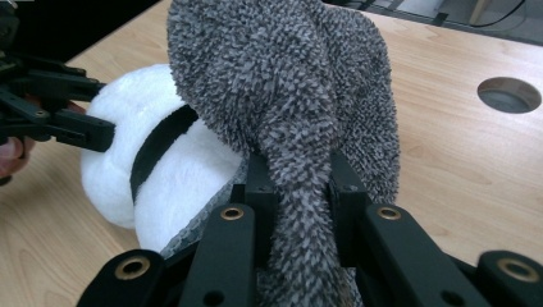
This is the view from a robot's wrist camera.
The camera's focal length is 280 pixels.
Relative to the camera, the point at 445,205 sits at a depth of 21 cm.
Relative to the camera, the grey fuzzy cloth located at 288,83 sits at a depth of 9 cm.
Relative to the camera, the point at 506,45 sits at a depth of 30 cm.
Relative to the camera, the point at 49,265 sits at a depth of 24 cm.
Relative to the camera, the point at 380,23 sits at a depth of 36 cm.
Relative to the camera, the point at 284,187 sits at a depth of 8 cm.
